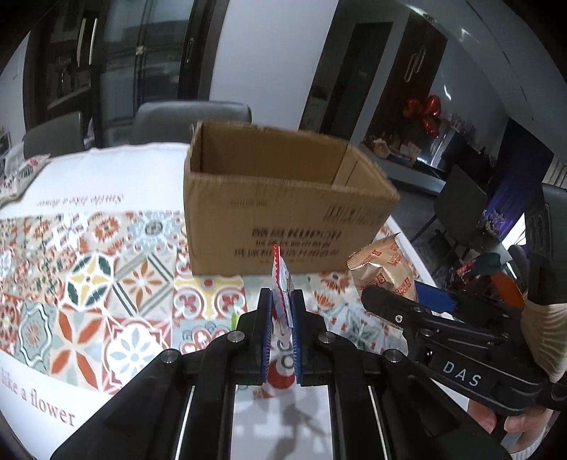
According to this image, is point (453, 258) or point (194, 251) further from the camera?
point (453, 258)

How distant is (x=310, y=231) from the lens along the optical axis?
0.760 feet

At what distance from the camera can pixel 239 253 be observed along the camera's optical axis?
238 millimetres

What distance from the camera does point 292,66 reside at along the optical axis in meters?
0.959

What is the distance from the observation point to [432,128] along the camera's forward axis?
1764mm

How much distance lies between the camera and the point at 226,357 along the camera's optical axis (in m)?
0.066

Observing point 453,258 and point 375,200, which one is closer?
point 375,200

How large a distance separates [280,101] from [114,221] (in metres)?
1.197

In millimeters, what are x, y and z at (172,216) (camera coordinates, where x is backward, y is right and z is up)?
(-323, -177, 39)

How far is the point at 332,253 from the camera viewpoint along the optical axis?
0.275 meters

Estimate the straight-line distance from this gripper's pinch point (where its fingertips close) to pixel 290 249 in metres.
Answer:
0.122

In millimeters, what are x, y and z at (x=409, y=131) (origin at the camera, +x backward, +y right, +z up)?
(-2051, 1552, 1325)

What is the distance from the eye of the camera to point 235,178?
0.546ft

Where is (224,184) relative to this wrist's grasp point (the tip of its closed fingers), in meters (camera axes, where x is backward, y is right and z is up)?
(-0.035, -0.044, 0.080)

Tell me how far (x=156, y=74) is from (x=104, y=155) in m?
0.947

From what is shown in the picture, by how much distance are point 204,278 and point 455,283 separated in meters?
0.688

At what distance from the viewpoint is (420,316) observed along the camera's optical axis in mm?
95

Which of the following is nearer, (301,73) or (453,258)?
(301,73)

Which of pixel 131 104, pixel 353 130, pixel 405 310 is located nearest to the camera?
pixel 405 310

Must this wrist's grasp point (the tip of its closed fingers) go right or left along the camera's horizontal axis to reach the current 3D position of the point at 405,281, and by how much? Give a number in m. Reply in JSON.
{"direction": "right", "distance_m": 0.089}

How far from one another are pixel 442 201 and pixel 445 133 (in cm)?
191.1

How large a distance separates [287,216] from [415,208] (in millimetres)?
2632

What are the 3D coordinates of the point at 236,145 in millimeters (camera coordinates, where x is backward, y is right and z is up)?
(-279, -62, 133)

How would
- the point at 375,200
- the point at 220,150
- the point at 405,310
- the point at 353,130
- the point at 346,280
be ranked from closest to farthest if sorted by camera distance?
the point at 405,310 → the point at 375,200 → the point at 220,150 → the point at 346,280 → the point at 353,130

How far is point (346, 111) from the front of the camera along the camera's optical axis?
2.541 metres

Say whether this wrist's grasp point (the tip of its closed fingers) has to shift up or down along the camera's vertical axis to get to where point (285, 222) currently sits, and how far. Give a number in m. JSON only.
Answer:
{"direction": "up", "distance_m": 0.053}

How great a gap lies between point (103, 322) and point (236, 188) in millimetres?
223
